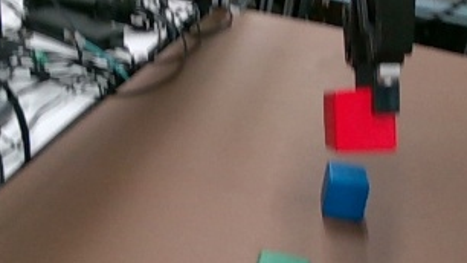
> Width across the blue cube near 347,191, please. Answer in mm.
56
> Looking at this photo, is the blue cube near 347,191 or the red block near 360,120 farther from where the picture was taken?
blue cube
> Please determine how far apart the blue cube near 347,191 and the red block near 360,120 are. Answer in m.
0.231
